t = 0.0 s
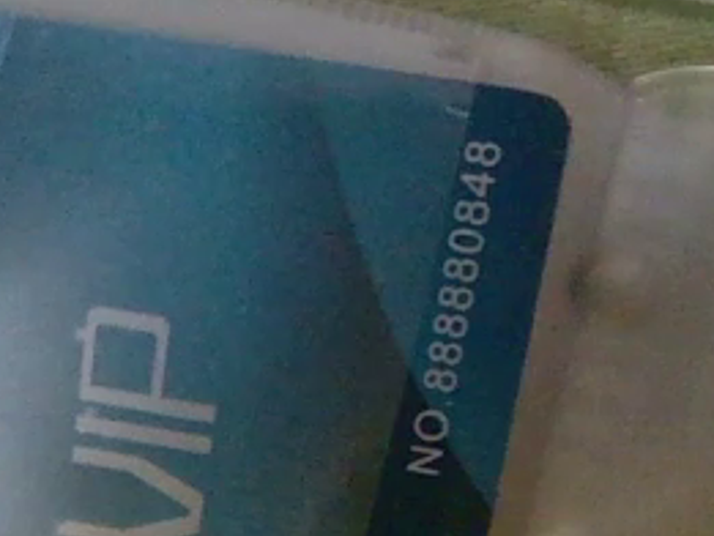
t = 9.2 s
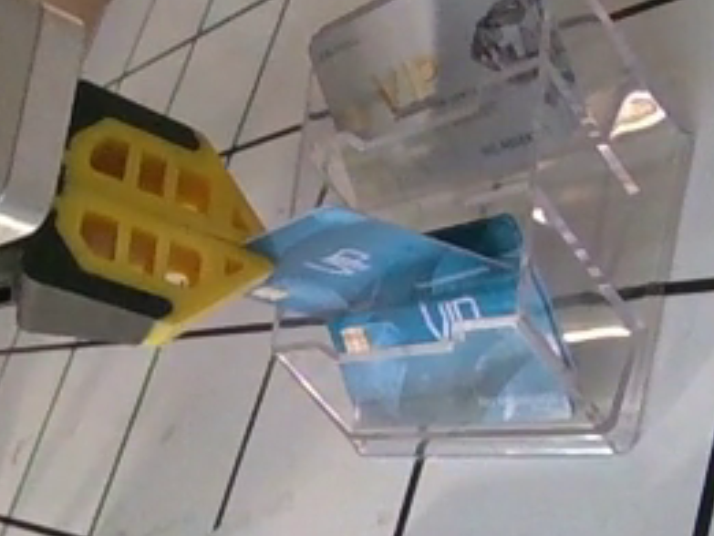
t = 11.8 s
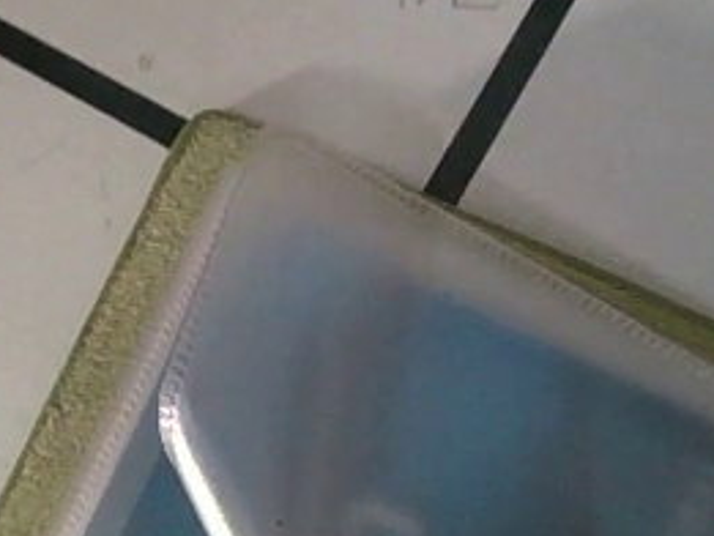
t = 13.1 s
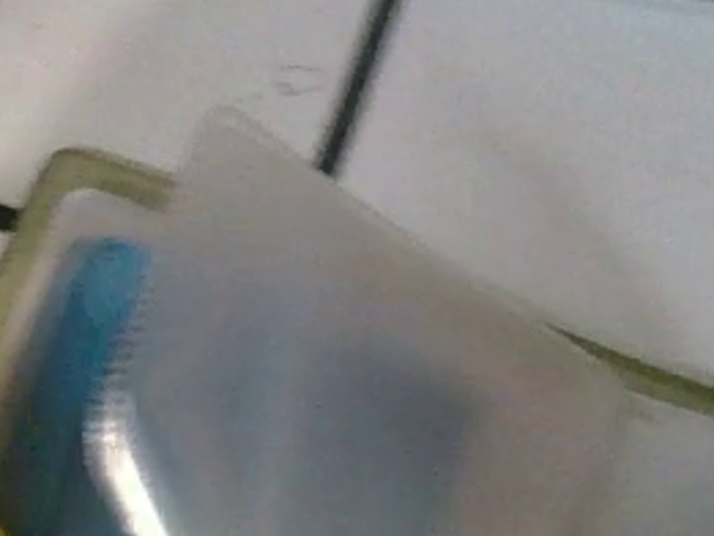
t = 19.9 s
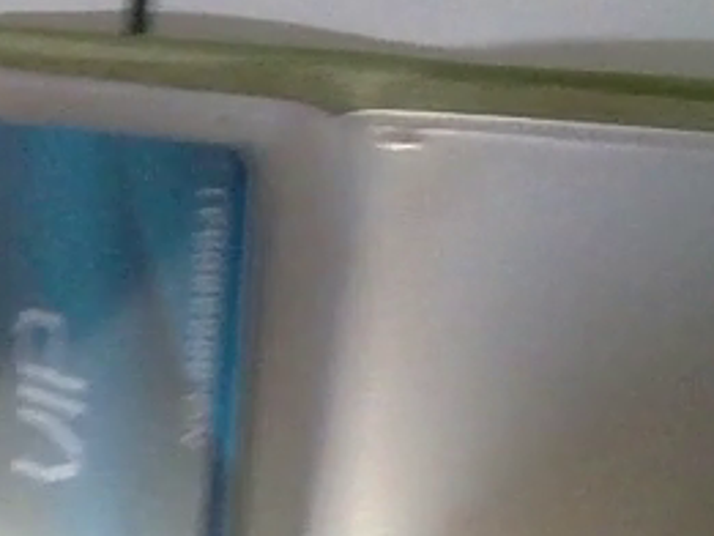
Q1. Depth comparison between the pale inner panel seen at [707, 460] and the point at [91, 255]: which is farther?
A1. The point at [91, 255].

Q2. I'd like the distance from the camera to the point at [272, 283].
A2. 104 mm.

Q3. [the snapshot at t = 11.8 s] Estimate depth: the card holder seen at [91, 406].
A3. 113 mm.

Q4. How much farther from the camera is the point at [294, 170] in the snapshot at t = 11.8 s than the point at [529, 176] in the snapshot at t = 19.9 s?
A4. 23 mm.

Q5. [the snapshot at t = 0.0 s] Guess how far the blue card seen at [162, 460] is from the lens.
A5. 90 mm.

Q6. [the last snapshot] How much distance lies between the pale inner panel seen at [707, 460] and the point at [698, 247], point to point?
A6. 17 mm.

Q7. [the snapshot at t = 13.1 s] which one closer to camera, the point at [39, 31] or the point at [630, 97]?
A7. The point at [630, 97].

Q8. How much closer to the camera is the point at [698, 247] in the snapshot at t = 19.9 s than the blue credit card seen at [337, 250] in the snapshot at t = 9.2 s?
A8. 195 mm.

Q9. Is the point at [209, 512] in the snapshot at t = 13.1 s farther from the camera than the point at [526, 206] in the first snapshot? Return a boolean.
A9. True

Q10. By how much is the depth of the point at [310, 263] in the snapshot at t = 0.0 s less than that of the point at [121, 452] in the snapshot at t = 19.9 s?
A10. 32 mm.

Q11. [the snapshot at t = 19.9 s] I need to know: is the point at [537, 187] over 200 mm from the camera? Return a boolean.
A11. False

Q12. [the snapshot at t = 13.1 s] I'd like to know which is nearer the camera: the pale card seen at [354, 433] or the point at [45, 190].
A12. The pale card seen at [354, 433].

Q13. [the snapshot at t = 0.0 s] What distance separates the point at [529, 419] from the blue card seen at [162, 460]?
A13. 30 mm.

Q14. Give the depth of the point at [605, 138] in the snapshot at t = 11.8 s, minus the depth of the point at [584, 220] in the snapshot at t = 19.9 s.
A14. 27 mm.

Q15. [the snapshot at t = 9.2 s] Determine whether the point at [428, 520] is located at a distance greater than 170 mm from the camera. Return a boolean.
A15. True

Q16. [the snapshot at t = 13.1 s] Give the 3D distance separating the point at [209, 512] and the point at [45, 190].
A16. 55 mm.

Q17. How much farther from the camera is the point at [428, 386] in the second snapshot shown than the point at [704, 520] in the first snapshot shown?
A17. 217 mm.

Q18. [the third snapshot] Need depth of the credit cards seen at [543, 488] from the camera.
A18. 106 mm.

